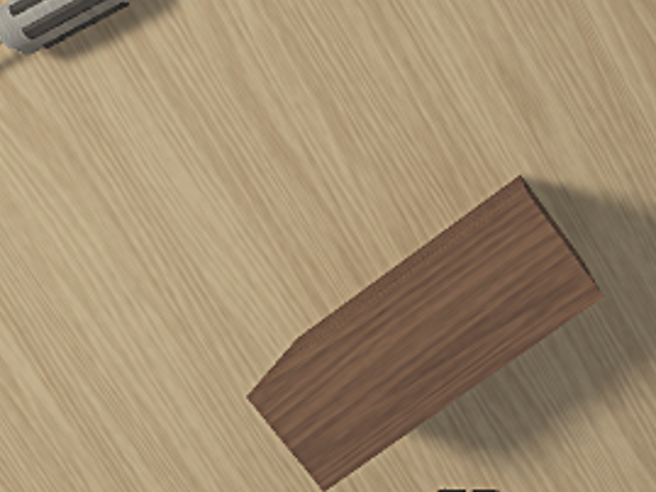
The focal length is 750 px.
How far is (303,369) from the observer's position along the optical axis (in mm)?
234

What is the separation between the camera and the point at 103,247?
0.306 metres

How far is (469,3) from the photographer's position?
0.849ft

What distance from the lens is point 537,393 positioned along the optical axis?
0.916 feet

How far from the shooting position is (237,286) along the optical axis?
0.976 ft

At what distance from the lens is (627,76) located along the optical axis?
251 millimetres

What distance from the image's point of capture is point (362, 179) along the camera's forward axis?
0.279 meters

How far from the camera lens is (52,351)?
31.9cm
